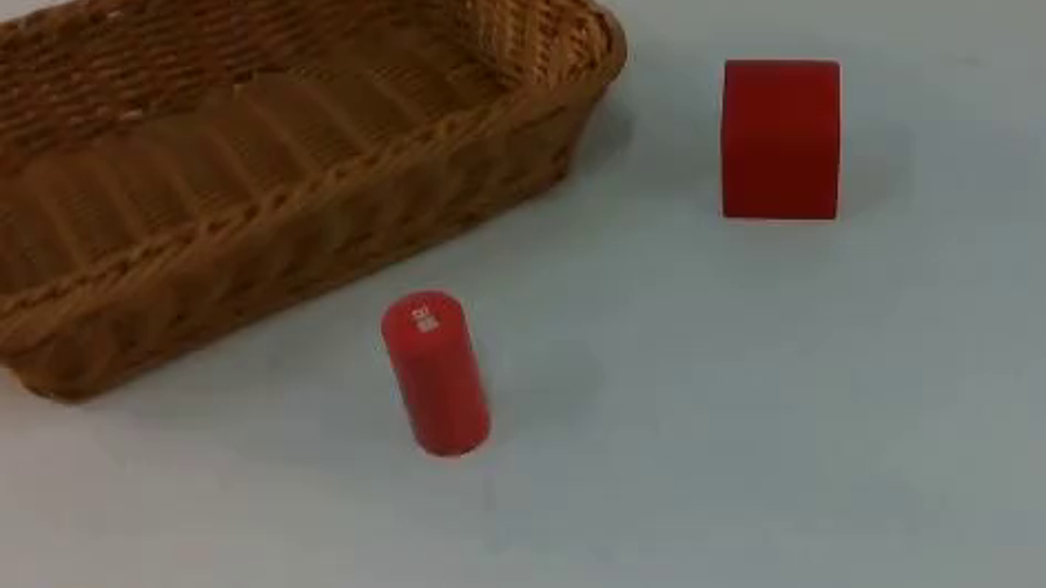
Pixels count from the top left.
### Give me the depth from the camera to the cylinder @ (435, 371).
About 0.470 meters.

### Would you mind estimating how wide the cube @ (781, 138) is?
The cube @ (781, 138): about 0.049 meters.

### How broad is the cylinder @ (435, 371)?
Approximately 0.029 meters.

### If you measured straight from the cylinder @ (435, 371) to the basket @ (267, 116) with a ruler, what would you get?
roughly 0.240 meters

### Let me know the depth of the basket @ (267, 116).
It's roughly 0.639 meters from the lens.

